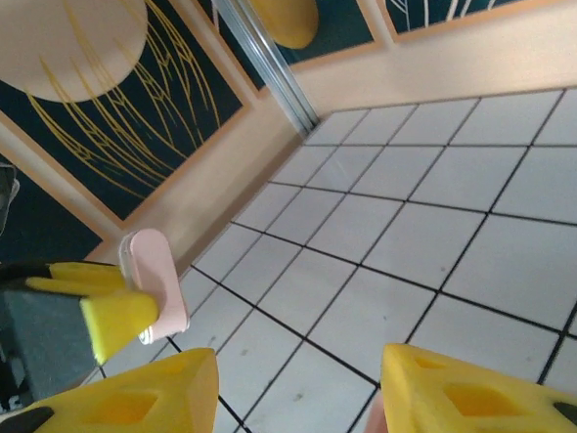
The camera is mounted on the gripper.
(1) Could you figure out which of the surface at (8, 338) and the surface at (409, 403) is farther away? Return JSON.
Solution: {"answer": "surface at (8, 338)"}
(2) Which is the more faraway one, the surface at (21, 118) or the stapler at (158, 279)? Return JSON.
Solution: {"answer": "surface at (21, 118)"}
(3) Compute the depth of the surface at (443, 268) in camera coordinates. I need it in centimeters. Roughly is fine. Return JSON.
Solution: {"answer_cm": 36}
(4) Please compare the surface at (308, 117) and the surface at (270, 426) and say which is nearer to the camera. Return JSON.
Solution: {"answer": "surface at (270, 426)"}
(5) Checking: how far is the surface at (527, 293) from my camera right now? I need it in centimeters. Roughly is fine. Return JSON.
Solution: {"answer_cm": 30}
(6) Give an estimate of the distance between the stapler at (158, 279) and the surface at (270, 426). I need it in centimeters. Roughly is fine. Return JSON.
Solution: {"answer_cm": 21}
